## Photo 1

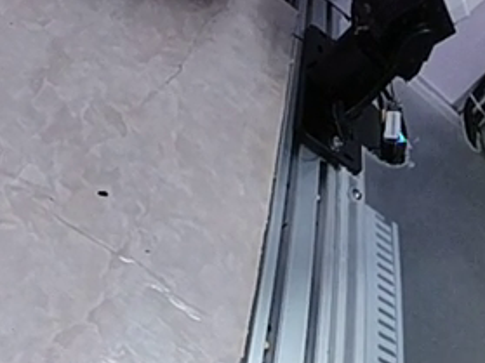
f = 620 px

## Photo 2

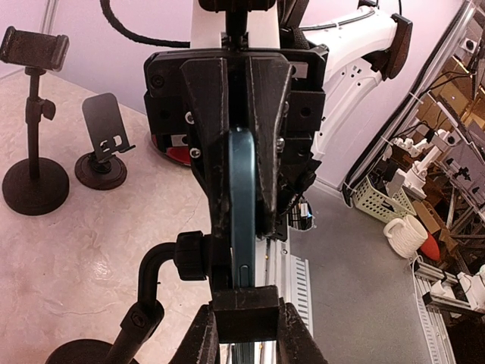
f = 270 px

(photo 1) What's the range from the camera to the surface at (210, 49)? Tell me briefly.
About 49.8 cm from the camera.

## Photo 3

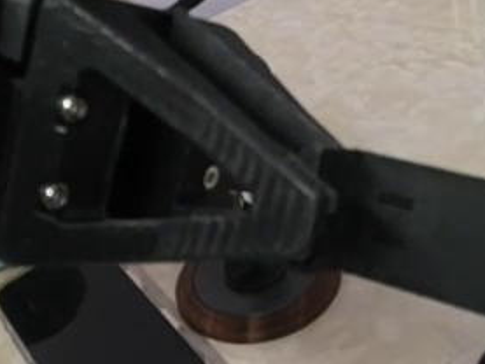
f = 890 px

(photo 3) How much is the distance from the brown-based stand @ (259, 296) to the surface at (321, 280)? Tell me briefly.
Roughly 3.4 cm.

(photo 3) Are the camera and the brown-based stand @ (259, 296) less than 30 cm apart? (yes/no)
no

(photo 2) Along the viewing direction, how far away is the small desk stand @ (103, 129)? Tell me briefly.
Depth: 36.0 cm.

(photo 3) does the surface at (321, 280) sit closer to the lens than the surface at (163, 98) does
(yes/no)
no

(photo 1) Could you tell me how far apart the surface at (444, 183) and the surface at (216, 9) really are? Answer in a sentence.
They're about 30.1 cm apart.

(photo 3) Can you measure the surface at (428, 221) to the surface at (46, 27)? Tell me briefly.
About 9.3 cm apart.

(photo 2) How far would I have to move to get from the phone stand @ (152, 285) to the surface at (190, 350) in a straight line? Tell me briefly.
7.8 cm

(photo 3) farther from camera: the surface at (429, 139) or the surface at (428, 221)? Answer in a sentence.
The surface at (429, 139) sits farther back.

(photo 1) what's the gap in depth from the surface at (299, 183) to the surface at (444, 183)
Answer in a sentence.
It's 17.1 cm farther away.

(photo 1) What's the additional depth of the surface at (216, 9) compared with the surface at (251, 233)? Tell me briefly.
By about 15.1 cm.

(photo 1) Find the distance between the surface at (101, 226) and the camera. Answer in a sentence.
It's about 32.0 cm away.

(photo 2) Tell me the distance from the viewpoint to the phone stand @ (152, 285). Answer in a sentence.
That's 13.1 cm.

